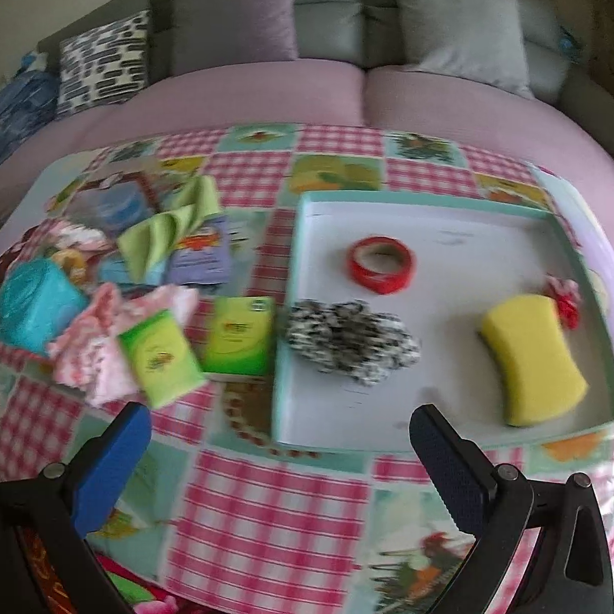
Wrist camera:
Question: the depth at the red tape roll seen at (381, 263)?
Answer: 26.1 centimetres, roughly.

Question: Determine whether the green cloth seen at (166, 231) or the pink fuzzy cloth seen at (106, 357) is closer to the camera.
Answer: The pink fuzzy cloth is closest.

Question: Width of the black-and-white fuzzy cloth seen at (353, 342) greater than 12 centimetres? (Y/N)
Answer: N

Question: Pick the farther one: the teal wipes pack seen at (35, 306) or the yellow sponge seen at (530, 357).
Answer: The farther one is the teal wipes pack.

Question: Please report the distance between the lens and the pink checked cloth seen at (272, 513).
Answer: About 17.5 centimetres.

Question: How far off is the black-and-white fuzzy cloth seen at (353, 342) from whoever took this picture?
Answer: The black-and-white fuzzy cloth seen at (353, 342) sits about 20.3 centimetres away.

